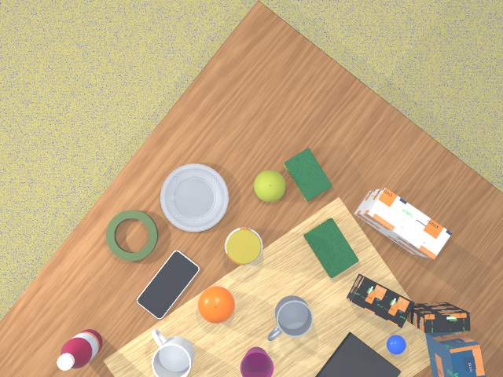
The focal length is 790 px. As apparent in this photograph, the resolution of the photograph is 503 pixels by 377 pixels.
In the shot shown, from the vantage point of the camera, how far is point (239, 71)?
175.7cm

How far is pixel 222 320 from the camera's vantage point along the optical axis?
168.2 cm

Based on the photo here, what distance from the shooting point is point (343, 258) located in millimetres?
1715

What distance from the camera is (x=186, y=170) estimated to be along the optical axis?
5.696ft

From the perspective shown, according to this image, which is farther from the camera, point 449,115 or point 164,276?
point 449,115

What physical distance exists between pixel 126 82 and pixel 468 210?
3.768 ft

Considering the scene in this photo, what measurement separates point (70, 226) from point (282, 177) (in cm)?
93.2

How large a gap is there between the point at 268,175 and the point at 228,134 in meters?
0.14

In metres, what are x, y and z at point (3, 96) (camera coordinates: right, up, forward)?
(-0.759, 0.282, 2.402)

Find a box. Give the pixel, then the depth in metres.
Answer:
(380, 301), 1.664 metres

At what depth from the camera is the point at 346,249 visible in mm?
1715

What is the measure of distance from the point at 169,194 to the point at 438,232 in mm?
588

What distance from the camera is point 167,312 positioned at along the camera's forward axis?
1733mm

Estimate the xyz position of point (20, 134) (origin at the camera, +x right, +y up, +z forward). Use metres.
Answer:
(-0.705, 0.164, 2.399)

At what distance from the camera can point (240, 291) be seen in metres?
1.74

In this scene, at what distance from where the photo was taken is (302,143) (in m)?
1.75

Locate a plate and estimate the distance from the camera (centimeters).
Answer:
(194, 197), 174.4 centimeters

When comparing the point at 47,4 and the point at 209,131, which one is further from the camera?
the point at 47,4
